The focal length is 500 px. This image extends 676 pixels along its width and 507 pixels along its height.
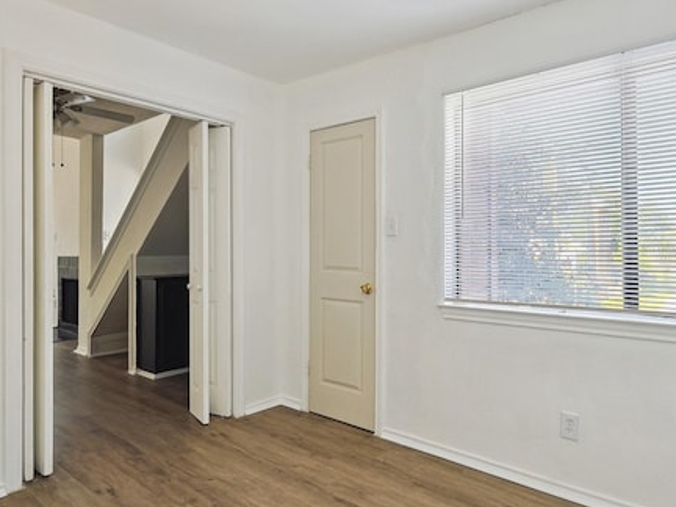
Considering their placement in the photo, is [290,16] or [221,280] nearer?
[290,16]

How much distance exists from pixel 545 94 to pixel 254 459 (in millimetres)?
2534

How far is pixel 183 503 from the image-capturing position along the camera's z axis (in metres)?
2.37

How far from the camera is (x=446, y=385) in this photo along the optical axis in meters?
2.82

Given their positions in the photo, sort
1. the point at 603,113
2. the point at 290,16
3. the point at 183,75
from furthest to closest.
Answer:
the point at 183,75 → the point at 290,16 → the point at 603,113

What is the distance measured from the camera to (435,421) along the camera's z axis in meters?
2.86

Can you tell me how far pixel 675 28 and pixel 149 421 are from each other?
12.3 ft

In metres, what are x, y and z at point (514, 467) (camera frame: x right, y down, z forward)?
(0.93, 1.13, 2.50)

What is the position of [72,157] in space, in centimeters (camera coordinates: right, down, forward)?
(-382, -139, 765)

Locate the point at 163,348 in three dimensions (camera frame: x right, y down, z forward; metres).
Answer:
(-1.59, 0.88, 4.71)

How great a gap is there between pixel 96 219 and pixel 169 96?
3.15 m

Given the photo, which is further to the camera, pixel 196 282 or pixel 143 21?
pixel 196 282

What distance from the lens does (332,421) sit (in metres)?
3.43

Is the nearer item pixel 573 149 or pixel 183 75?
pixel 573 149

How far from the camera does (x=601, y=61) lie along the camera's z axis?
7.45 feet

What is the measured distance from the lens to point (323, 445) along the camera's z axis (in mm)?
3023

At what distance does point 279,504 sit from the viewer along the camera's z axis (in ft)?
7.64

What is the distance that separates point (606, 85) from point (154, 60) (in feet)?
8.31

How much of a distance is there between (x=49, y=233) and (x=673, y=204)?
9.94 feet

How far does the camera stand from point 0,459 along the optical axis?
8.20 feet

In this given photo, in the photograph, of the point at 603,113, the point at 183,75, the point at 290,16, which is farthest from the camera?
the point at 183,75

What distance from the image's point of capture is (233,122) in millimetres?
3530

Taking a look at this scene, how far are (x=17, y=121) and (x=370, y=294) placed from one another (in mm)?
2082
